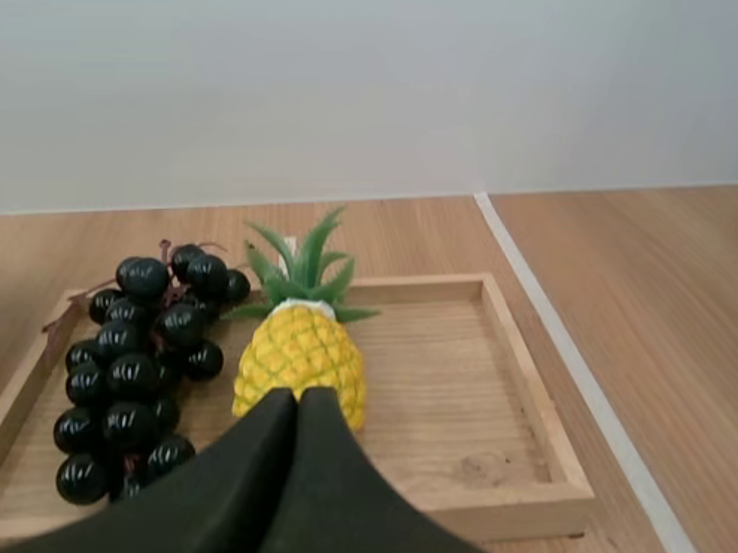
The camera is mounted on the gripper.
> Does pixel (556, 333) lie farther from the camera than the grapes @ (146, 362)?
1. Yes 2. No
1
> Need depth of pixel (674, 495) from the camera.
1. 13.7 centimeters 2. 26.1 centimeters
2
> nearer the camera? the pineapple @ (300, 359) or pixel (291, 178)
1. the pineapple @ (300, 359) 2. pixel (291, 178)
1
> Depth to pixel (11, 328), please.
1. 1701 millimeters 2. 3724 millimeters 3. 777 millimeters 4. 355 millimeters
4
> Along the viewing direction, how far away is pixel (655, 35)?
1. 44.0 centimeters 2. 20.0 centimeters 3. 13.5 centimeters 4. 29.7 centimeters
1
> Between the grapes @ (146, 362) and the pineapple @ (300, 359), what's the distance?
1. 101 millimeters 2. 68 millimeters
2
